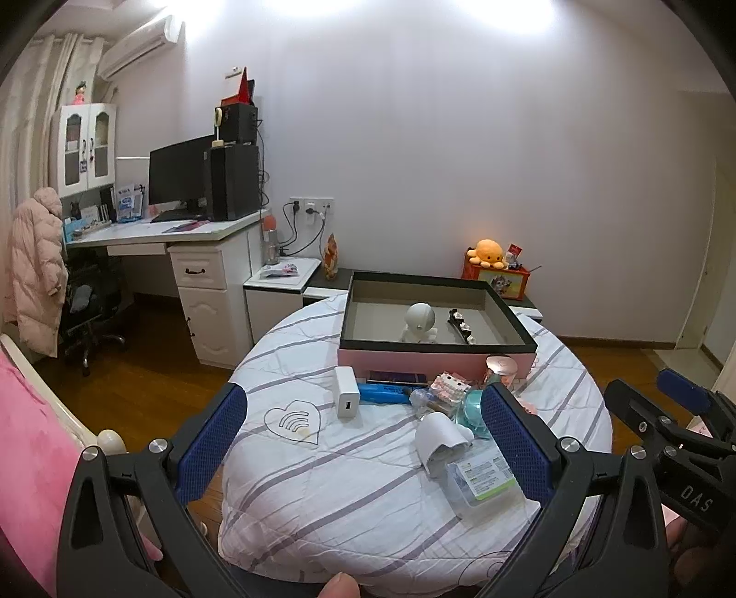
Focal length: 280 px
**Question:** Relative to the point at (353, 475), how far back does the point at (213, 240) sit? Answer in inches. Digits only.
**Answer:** 32.3

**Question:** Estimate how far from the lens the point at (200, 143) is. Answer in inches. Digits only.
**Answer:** 46.6

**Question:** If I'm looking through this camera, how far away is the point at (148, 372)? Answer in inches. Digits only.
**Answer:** 49.0

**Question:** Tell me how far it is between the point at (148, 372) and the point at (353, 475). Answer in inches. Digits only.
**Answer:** 62.2

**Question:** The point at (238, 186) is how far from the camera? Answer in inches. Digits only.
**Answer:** 46.9

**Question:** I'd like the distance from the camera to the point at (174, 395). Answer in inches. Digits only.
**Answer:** 44.9

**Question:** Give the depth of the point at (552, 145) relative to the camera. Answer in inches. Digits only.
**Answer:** 44.9

